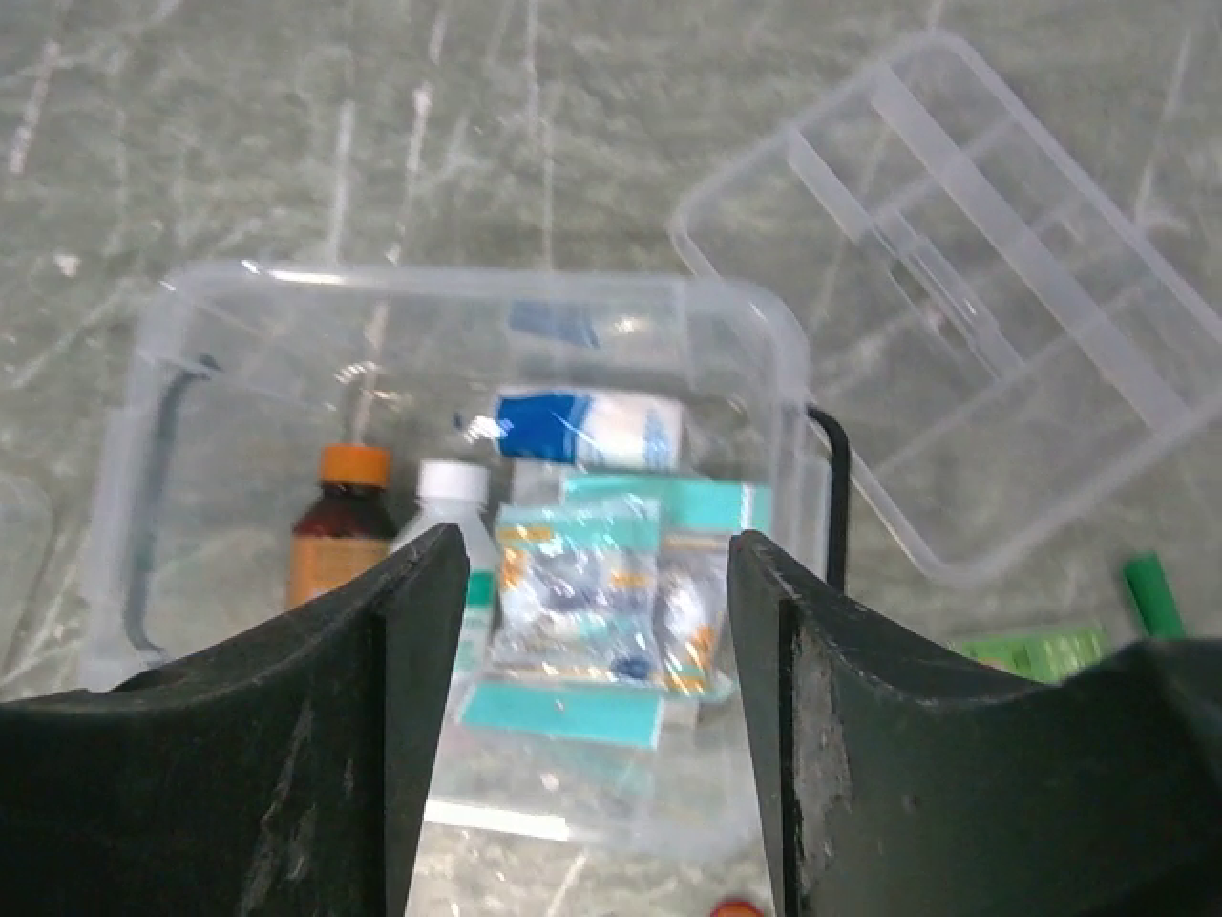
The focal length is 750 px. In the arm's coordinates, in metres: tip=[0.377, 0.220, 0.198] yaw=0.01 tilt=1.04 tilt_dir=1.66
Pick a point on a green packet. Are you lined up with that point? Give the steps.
Green packet: pixel (1051, 654)
Spot straight below the gripper: (672, 554)
Gap right in the image ≈ 0.149 m
Gap up in the image ≈ -0.039 m
Image right, in the arm's axes = (cos(yaw), sin(yaw)) = (cos(0.01), sin(0.01)) = (1.000, 0.010)
Image up, in the arm's axes = (-sin(yaw), cos(yaw)) = (-0.010, 1.000)
Move = gap right × image right + gap up × image up = 0.149 × (1.000, 0.010) + (-0.039) × (-0.010, 1.000) = (0.149, -0.038) m
Goal = tip + move = (0.377, 0.220) + (0.149, -0.038) = (0.526, 0.182) m
Length of the move = √(0.149² + (-0.038)²) = 0.154 m
Lined up (within 0.02 m)? 0.154 ≥ 0.02, so no
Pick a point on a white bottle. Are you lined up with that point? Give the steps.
White bottle: pixel (451, 488)
Spot straight below the gripper: (672, 554)
Gap right in the image ≈ -0.091 m
Gap up in the image ≈ 0.027 m
Image right, in the arm's axes = (cos(yaw), sin(yaw)) = (cos(0.01), sin(0.01)) = (1.000, 0.010)
Image up, in the arm's axes = (-sin(yaw), cos(yaw)) = (-0.010, 1.000)
Move = gap right × image right + gap up × image up = -0.091 × (1.000, 0.010) + 0.027 × (-0.010, 1.000) = (-0.091, 0.026) m
Goal = tip + move = (0.377, 0.220) + (-0.091, 0.026) = (0.286, 0.246) m
Length of the move = √((-0.091)² + 0.026²) = 0.095 m
Lined up (within 0.02 m)? 0.095 ≥ 0.02, so no
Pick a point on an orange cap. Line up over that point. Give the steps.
Orange cap: pixel (350, 463)
Spot straight below the gripper: (672, 554)
Gap right in the image ≈ -0.136 m
Gap up in the image ≈ 0.038 m
Image right, in the arm's axes = (cos(yaw), sin(yaw)) = (cos(0.01), sin(0.01)) = (1.000, 0.010)
Image up, in the arm's axes = (-sin(yaw), cos(yaw)) = (-0.010, 1.000)
Move = gap right × image right + gap up × image up = -0.136 × (1.000, 0.010) + 0.038 × (-0.010, 1.000) = (-0.136, 0.037) m
Goal = tip + move = (0.377, 0.220) + (-0.136, 0.037) = (0.241, 0.257) m
Length of the move = √((-0.136)² + 0.037²) = 0.141 m
Lined up before the move (within 0.02 m)? 0.141 ≥ 0.02, so no
